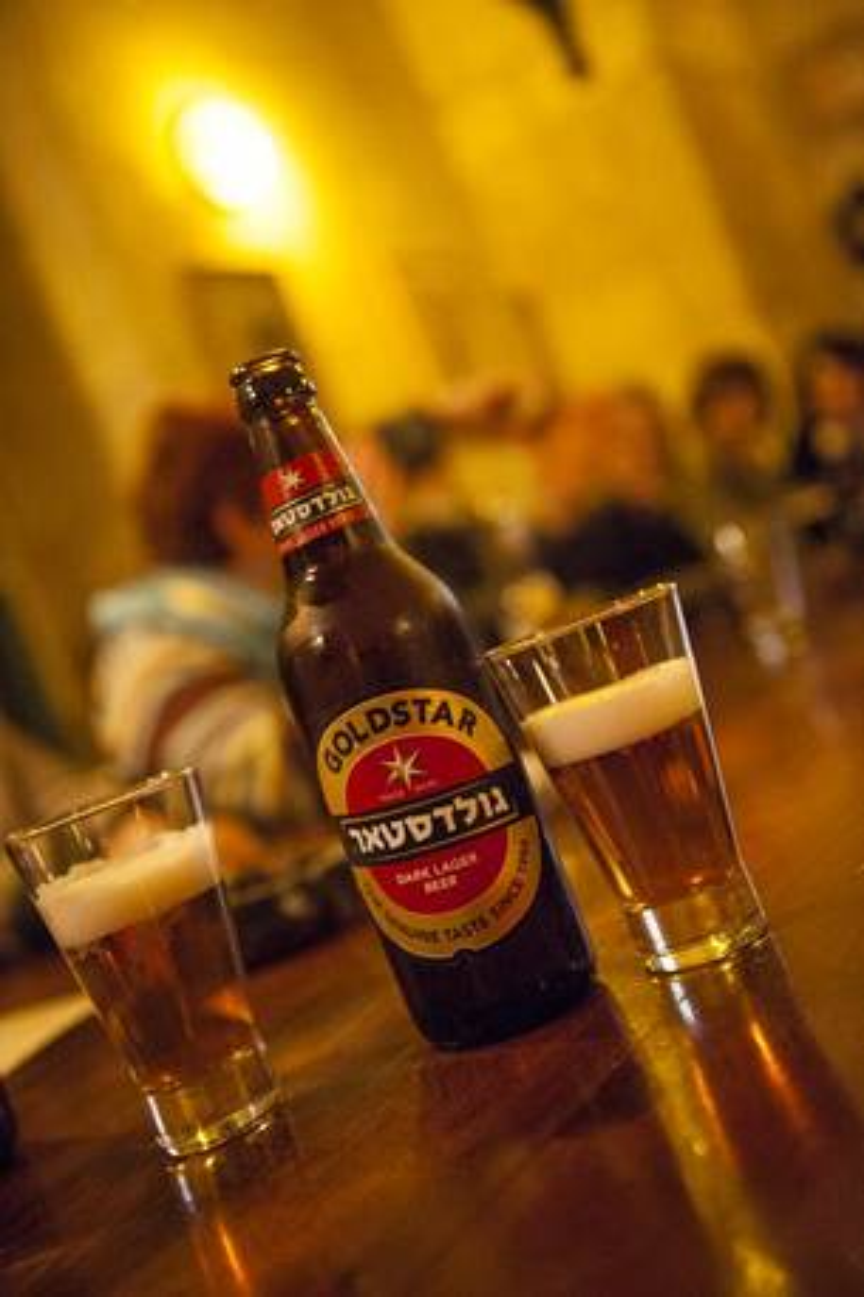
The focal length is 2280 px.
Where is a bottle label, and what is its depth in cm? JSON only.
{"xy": [432, 819], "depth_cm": 79.7}
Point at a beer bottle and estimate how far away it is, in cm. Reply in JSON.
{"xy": [409, 743], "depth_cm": 79.5}
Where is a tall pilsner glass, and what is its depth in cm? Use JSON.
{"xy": [638, 771], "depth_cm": 80.0}
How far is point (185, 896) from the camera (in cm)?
83.4
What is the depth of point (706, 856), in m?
0.797
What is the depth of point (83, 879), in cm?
83.9
